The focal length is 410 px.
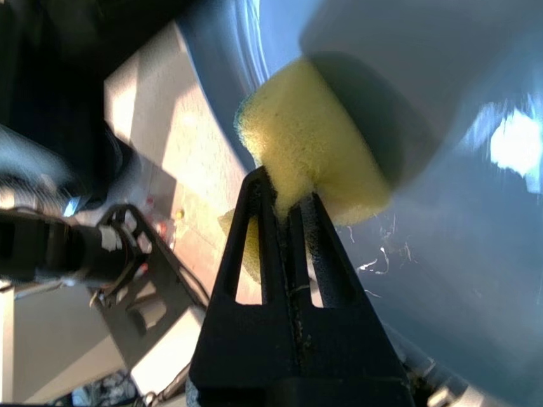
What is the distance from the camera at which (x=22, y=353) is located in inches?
60.90

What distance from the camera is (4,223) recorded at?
426 millimetres

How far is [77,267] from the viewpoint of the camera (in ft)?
1.736

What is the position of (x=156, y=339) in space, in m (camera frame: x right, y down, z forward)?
(-0.162, 0.191, 0.559)

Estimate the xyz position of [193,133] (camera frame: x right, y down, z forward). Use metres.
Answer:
(-0.095, -0.083, 0.481)

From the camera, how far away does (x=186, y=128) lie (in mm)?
489

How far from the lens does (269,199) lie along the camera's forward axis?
4.73 inches

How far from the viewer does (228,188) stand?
0.453m

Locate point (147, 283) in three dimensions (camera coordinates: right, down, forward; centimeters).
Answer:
(-18.6, 12.0, 59.4)

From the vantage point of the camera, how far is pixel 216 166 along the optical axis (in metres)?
0.460

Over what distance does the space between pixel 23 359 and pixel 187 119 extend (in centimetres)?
157.0

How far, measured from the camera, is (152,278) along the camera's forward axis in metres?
0.592

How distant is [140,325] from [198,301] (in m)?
0.110

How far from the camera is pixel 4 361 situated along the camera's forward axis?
1351 mm
